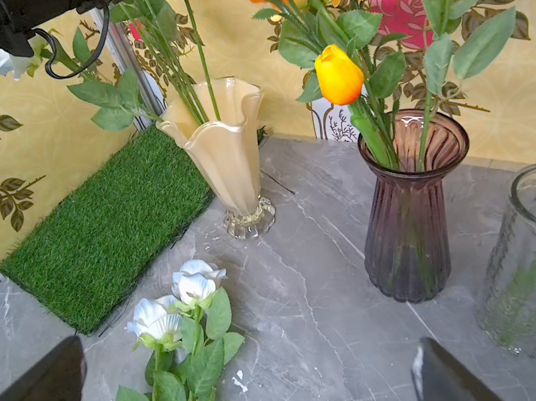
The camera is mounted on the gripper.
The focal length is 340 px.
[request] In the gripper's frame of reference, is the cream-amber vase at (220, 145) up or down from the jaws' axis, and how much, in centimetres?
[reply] The gripper's vertical error to the cream-amber vase at (220, 145), expressed in its own frame, is 9.0 cm down.
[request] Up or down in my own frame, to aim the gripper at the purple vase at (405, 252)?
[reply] In the tool frame, the vertical direction toward the purple vase at (405, 252) is down.
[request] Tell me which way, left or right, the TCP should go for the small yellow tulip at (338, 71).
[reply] The small yellow tulip at (338, 71)? right.
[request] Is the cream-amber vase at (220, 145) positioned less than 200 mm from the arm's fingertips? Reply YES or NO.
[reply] NO.
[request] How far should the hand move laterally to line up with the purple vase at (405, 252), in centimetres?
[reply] Approximately 17.5 cm to the right.
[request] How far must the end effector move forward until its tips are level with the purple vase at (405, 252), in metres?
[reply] Close to 0.230 m.
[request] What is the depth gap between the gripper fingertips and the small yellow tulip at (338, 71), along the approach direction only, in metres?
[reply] It's 0.194 m.
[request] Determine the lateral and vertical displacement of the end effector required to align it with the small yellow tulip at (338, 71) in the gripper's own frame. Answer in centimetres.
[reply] Go 6.9 cm to the right and 2.9 cm up.
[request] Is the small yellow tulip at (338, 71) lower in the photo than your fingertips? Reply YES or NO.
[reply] NO.
